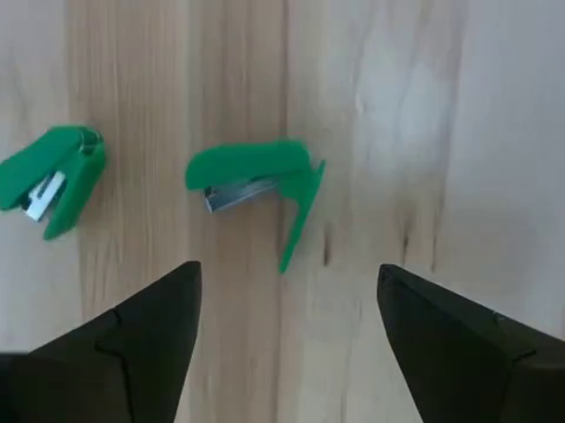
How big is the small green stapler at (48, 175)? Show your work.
Real span ≈ 3.6 cm
Opposite edges: (25, 212), (82, 125)
Apparent span = √((82 − 25)² + (212 − 125)²) = 104 px
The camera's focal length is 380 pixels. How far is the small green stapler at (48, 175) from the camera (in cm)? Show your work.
Depth = focal length × real span / apparent span = 380 × 3.6 / 104 = 13.2 cm
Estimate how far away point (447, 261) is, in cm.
13.0
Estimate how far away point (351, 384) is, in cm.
14.2
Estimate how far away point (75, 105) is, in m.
0.135
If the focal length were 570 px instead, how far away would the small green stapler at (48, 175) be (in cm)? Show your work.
Depth = focal length × real span / apparent span = 570 × 3.6 / 104 = 19.7 cm
